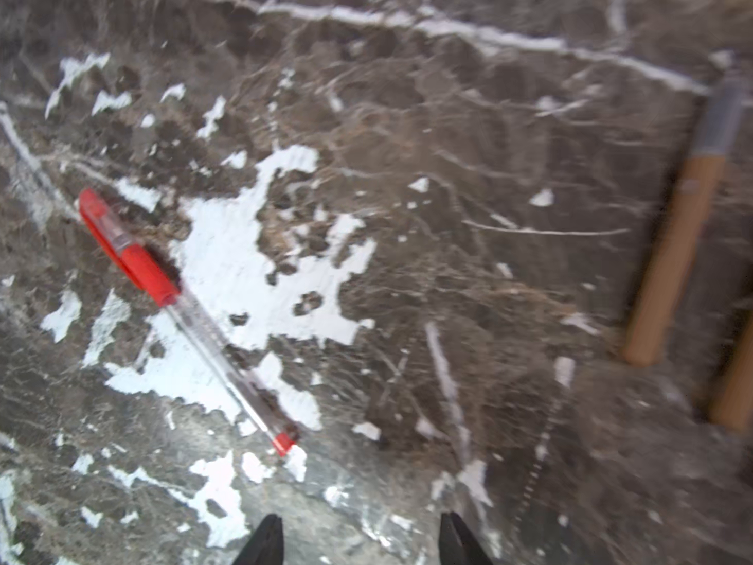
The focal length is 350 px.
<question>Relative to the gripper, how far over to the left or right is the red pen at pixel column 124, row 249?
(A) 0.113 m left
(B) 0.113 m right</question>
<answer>A</answer>
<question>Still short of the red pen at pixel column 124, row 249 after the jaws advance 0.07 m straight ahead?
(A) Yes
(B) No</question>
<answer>A</answer>
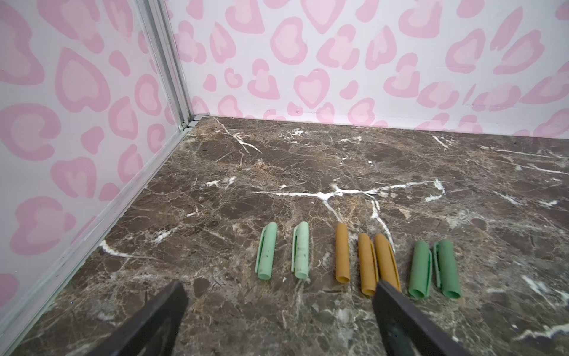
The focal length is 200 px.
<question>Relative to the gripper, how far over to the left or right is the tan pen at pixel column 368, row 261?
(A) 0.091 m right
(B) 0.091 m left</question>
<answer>A</answer>
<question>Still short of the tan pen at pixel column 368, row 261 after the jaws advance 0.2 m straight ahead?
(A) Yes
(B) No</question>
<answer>B</answer>
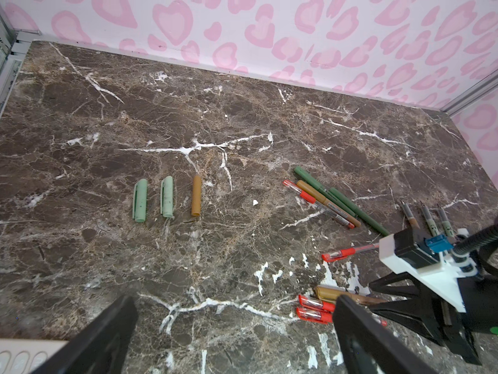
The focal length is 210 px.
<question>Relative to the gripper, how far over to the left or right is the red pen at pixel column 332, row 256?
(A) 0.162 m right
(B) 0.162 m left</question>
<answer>A</answer>
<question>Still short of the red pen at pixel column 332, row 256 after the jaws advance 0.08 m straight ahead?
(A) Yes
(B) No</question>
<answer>A</answer>
